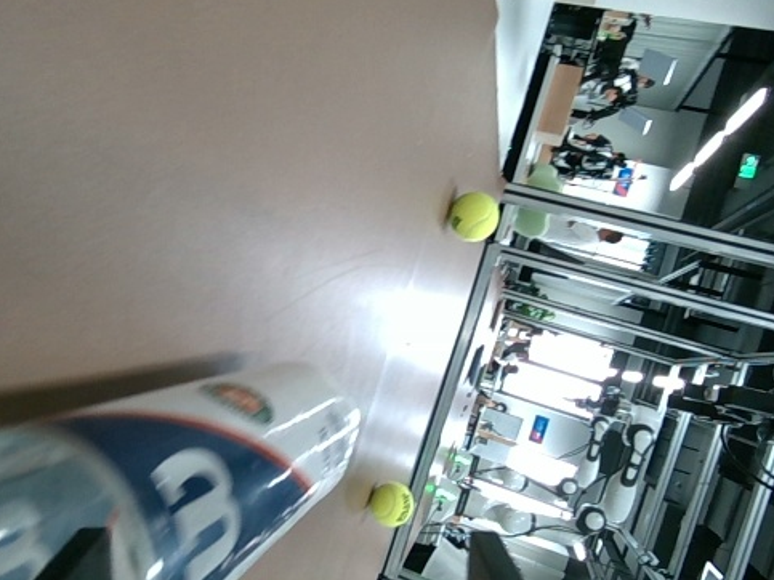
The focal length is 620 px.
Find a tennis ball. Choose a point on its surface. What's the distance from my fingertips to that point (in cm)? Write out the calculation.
Where the fingertips would meet: at (289, 566), depth ~ 16.4 cm
Tennis ball: at (475, 213), depth ~ 86.7 cm
Ahead = object depth - fingertip depth = 86.7 - 16.4 = 70.3 cm
Right of the fingertips ~ 21.5 cm
Down from the fingertips ~ -22.7 cm
Straight-line distance = sqrt(ahead**2 + right**2 + down**2) = sqrt(70.3**2 + 21.5**2 + (-22.7)**2) = 76.9 cm
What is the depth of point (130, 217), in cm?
21.7
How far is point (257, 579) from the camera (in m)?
0.514
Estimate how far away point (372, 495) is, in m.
1.027
